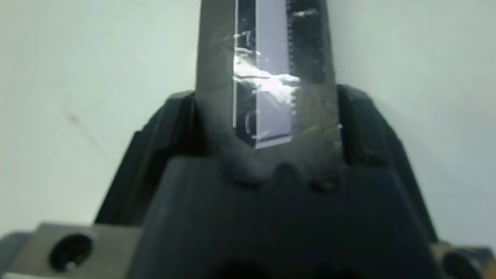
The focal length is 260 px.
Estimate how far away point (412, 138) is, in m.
0.11
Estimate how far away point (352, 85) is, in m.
0.12
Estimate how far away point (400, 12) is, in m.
0.13
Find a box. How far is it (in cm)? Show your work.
Position in the image: (265, 93)
Opposite edges: (197, 69), (331, 53)
Apparent size = √((331 - 197)² + (69 - 53)²) = 135 px
Physical size ≈ 5.0 cm
Depth = focal length · physical size / apparent size = 260 · 5.0 / 135 = 9.6 cm
